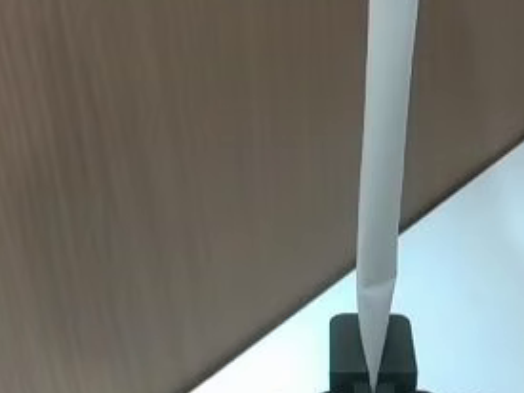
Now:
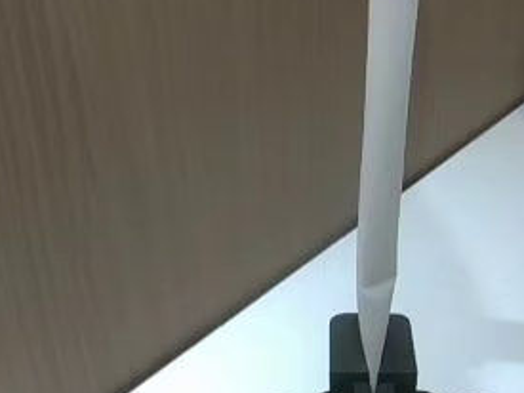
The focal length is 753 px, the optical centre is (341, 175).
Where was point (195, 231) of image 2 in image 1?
[211, 262]
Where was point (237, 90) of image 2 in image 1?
[249, 126]
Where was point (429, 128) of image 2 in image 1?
[439, 157]
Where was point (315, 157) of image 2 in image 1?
[326, 188]
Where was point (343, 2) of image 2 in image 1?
[350, 39]
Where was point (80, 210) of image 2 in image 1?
[101, 244]
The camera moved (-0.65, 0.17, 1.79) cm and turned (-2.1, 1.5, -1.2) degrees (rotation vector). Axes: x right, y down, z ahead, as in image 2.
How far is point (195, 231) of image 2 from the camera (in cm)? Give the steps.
Match in image 1: (211, 262)
Lens distortion: small
Corrected for the turn = (211, 262) rotated by (2.1, -1.5, 1.2) degrees = (190, 232)
Disparity in x = 190 - 195 = -5 px, too small to triangulate
Estimated depth ≈ 47.3 cm
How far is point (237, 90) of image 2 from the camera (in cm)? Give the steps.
Match in image 1: (249, 126)
Lens distortion: small
Corrected for the turn = (249, 126) rotated by (2.1, -1.5, 1.2) degrees = (230, 96)
Disparity in x = 230 - 237 = -7 px, too small to triangulate
Estimated depth ≈ 46.1 cm
